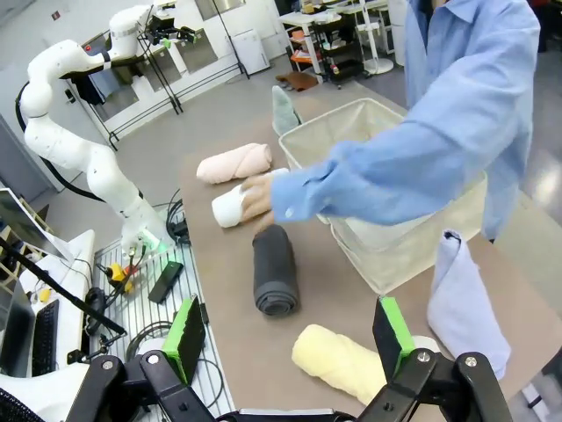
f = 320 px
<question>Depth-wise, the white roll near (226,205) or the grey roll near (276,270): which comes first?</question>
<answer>grey roll</answer>
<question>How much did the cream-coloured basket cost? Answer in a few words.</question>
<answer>Can't tell from the photo.</answer>
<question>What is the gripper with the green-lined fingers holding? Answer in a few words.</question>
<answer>Nothing; its jaws are open.</answer>
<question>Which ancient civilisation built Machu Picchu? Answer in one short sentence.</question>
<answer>The Inca civilisation built Machu Picchu.</answer>
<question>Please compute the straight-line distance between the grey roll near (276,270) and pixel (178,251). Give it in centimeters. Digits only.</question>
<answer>56.6</answer>
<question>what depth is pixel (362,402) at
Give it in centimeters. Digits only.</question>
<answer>42.8</answer>
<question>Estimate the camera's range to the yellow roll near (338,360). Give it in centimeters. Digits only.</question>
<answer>45.0</answer>
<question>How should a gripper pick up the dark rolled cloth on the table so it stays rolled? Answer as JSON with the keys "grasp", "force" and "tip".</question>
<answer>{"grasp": "across the middle of the roll, with a jaw on each long side", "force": "gentle but firm", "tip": "lift straight up and keep the loose edge from unrolling"}</answer>
